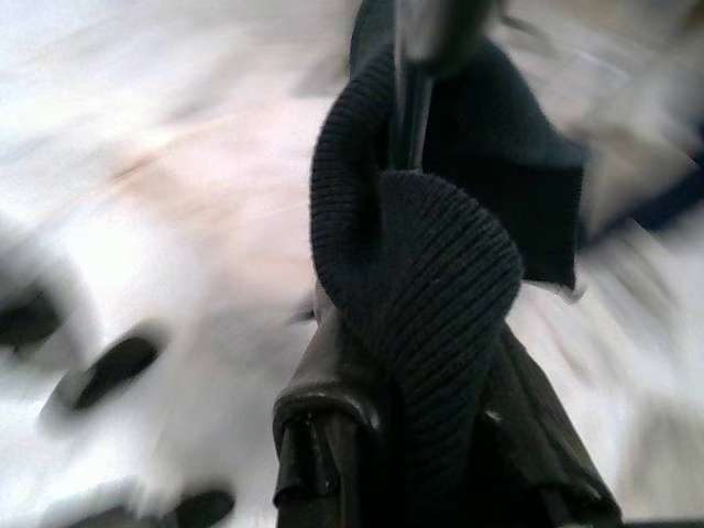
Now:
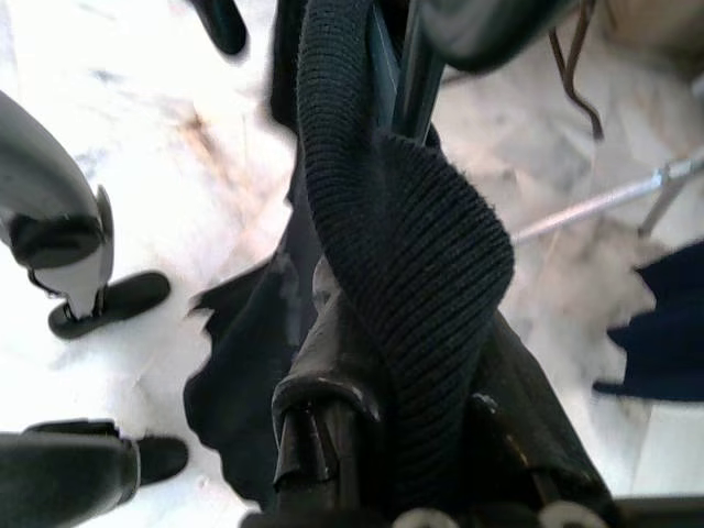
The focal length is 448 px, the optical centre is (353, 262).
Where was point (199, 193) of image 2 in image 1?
[150, 239]
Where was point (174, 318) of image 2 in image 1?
[169, 370]
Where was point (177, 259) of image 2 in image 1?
[151, 311]
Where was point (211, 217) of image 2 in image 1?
[171, 258]
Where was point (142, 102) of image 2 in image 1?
[60, 171]
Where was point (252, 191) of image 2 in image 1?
[203, 219]
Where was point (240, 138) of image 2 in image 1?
[172, 171]
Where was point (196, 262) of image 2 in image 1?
[171, 307]
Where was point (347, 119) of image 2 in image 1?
on the gripper
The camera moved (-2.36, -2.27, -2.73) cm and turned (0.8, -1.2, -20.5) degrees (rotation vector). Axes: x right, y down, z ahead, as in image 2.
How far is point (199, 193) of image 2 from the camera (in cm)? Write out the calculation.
Match in image 1: (150, 239)
Lens distortion: small
Without the rotation = (150, 239) rotated by (-0.8, 1.2, 20.5) degrees = (181, 178)
Parallax in x = 181 - 199 = -18 px
Pixels from centre = 181 - 353 = -172 px
Depth = (focal length * move right - pixels from centre * move ahead) / parallax = (448 * (-2.36) - (-172) * (-2.73)) / (-18) = (-1057.28 - 469.56) / (-18) = -1526.84 / (-18) = 84.8 cm
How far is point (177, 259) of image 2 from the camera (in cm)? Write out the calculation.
Match in image 1: (151, 311)
Lens distortion: small
Without the rotation = (151, 311) rotated by (-0.8, 1.2, 20.5) degrees = (157, 245)
Parallax in x = 157 - 177 = -20 px
Pixels from centre = 157 - 353 = -196 px
Depth = (focal length * move right - pixels from centre * move ahead) / parallax = (448 * (-2.36) - (-196) * (-2.73)) / (-20) = (-1057.28 - 535.08) / (-20) = -1592.36 / (-20) = 79.6 cm
